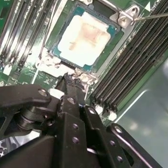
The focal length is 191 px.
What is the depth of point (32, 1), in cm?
17.6
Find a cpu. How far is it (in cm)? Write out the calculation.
Pixel: (88, 38)
Opposite edges: (71, 61), (96, 18)
Span in the image = sqrt((96 - 71)^2 + (61 - 18)^2) = 50 px
True span: about 4.8 cm
Depth = focal length * true span / span in the image = 191 * 4.8 / 50 = 18.3 cm
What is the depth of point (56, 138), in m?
0.085
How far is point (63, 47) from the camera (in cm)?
19.3
